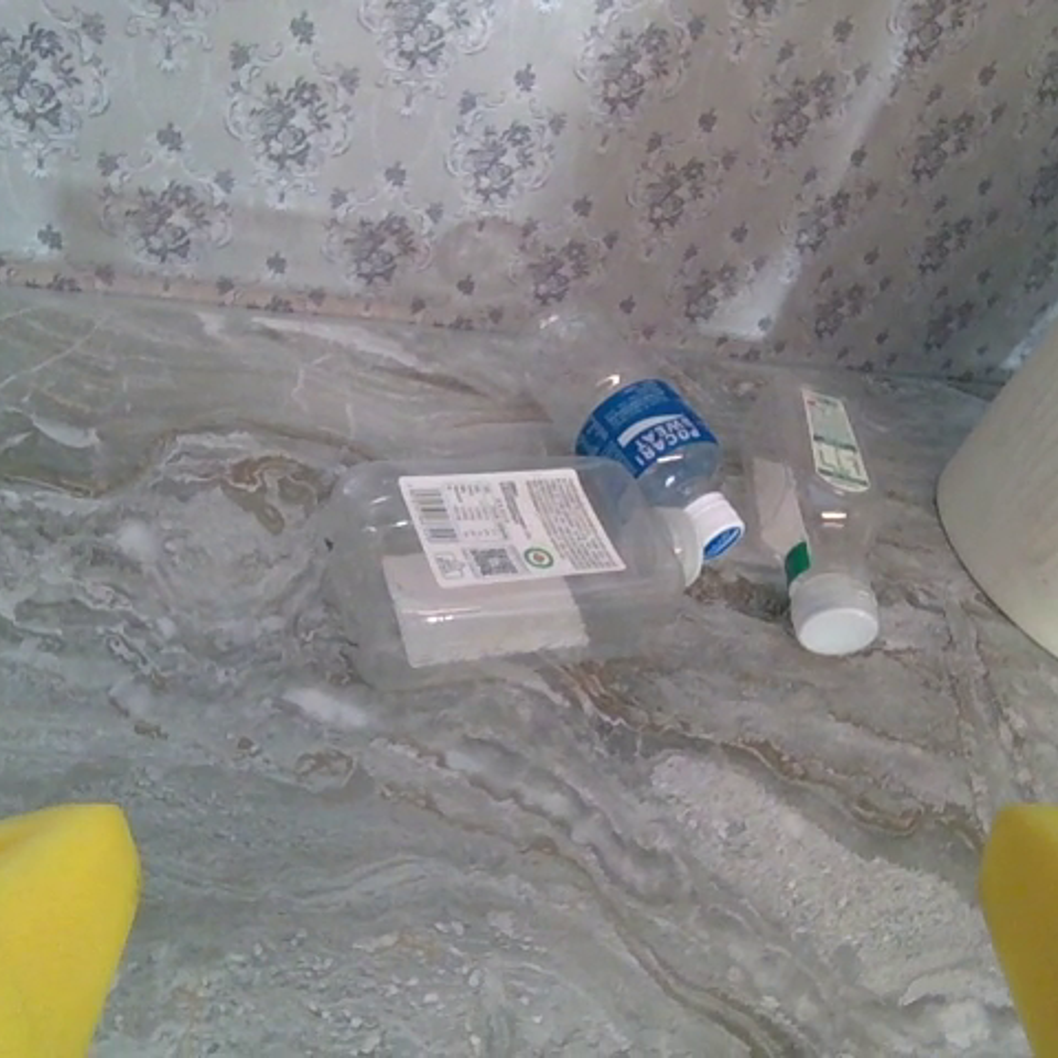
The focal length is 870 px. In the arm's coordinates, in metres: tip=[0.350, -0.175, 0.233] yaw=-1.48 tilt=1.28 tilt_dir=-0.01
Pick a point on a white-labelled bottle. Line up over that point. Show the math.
White-labelled bottle: at (814, 519)
Spot straight below the gripper: below the picture
Error right in the picture ≈ 0.193 m
Error up in the picture ≈ 0.287 m
Picture right, in the arm's axes = (cos(yaw), sin(yaw)) = (cos(-1.48), sin(-1.48)) = (0.091, -0.996)
Picture up, in the arm's axes = (-sin(yaw), cos(yaw)) = (0.996, 0.091)
Move = error right × picture right + error up × picture up = 0.193 × (0.091, -0.996) + 0.287 × (0.996, 0.091) = (0.303, -0.166) m
Goal = tip + move = (0.350, -0.175) + (0.303, -0.166) = (0.653, -0.341) m
Length of the move = √(0.303² + (-0.166)²) = 0.345 m
Lined up before the move (within 0.02 m)? 0.345 ≥ 0.02, so no
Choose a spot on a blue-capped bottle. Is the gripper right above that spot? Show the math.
Blue-capped bottle: at (605, 395)
Spot straight below the gripper: below the picture
Error right in the picture ≈ 0.075 m
Error up in the picture ≈ 0.328 m
Picture right, in the arm's axes = (cos(yaw), sin(yaw)) = (cos(-1.48), sin(-1.48)) = (0.091, -0.996)
Picture up, in the arm's axes = (-sin(yaw), cos(yaw)) = (0.996, 0.091)
Move = error right × picture right + error up × picture up = 0.075 × (0.091, -0.996) + 0.328 × (0.996, 0.091) = (0.334, -0.045) m
Goal = tip + move = (0.350, -0.175) + (0.334, -0.045) = (0.684, -0.220) m
Length of the move = √(0.334² + (-0.045)²) = 0.337 m
Lined up (within 0.02 m)? 0.337 ≥ 0.02, so no
